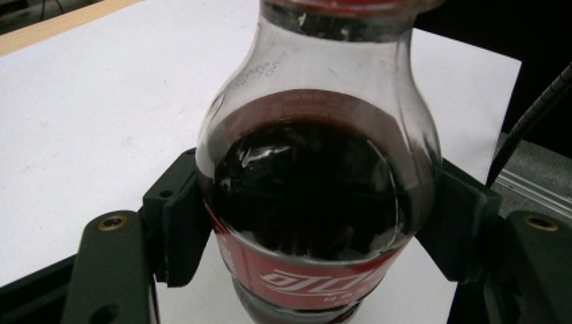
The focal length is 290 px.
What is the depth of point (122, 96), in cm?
29.6
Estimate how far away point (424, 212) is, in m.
0.08
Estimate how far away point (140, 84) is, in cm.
31.0
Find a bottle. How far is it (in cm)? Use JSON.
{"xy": [319, 155], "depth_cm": 6.7}
